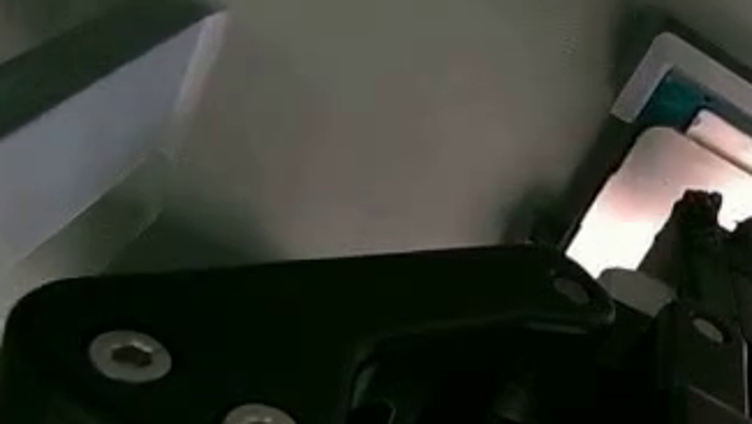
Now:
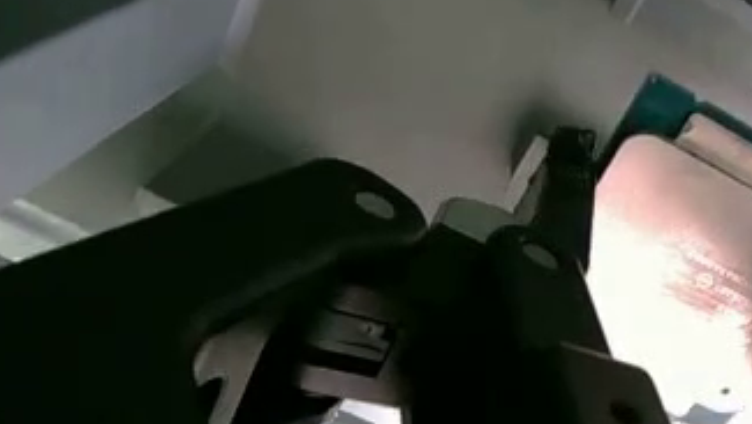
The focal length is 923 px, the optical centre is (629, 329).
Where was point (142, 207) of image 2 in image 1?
hidden
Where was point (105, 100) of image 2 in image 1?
[1, 237]
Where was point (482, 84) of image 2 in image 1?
[465, 177]
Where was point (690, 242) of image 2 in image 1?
out of view
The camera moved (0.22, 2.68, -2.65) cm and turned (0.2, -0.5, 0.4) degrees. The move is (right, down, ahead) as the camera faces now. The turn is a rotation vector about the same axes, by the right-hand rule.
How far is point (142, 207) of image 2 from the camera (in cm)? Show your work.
In image 1: hidden, so can't triangulate
Estimated depth ≈ 18.3 cm
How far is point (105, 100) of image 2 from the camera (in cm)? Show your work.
In image 1: (1, 237)
Lens distortion: too large to triangulate
Estimated depth ≈ 15.3 cm
